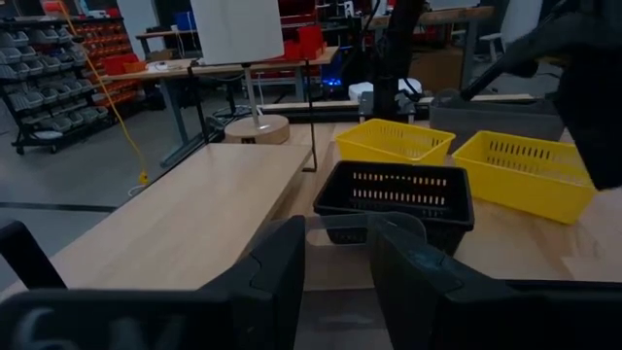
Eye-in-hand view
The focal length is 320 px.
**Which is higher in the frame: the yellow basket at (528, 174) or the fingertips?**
In the frame, the yellow basket at (528, 174) appears higher than the fingertips.

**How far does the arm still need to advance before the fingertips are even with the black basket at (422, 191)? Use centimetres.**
It's 27.2 centimetres.

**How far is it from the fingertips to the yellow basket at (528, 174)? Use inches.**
Close to 13.7 inches.

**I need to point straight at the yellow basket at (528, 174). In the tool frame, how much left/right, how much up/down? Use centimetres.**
Move the gripper 23.8 centimetres to the right and 6.4 centimetres down.

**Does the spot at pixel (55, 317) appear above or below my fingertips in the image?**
The spot at pixel (55, 317) appears below the fingertips in the image.

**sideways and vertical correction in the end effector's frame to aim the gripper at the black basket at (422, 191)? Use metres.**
To line the gripper up with the black basket at (422, 191) in its own frame, it should move 0.126 metres to the right and 0.096 metres down.

